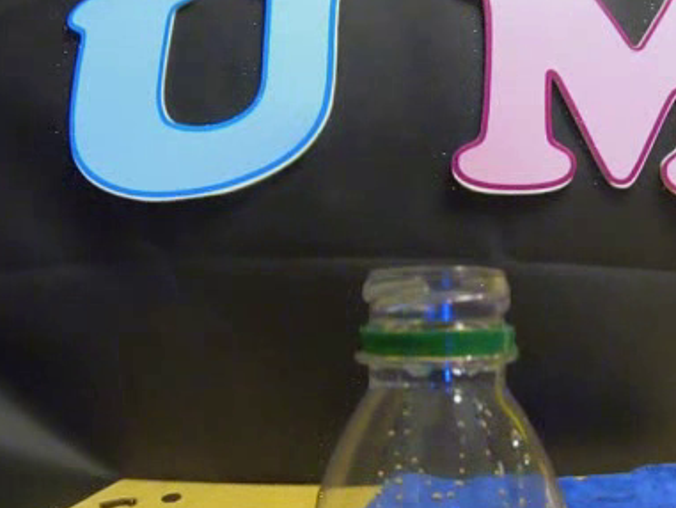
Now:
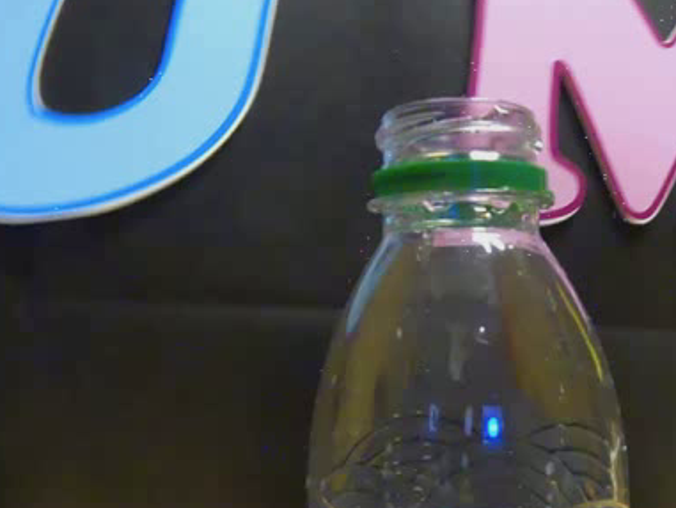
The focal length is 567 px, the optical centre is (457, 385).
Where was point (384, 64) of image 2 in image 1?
[420, 83]
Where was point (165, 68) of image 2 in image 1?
[262, 92]
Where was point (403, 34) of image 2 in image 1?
[432, 57]
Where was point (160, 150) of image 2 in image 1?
[265, 150]
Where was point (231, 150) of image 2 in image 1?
[316, 150]
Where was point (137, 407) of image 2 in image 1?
[251, 338]
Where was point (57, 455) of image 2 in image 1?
[184, 380]
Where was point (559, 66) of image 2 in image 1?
[551, 74]
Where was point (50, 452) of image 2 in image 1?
[178, 378]
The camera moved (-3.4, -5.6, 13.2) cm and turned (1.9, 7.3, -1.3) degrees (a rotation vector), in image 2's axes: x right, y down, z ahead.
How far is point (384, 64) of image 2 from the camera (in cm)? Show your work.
In image 1: (420, 83)
Lens distortion: too large to triangulate
Estimated depth ~ 31.3 cm
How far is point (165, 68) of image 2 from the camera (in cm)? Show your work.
In image 1: (262, 92)
Lens distortion: too large to triangulate
Estimated depth ~ 28.1 cm
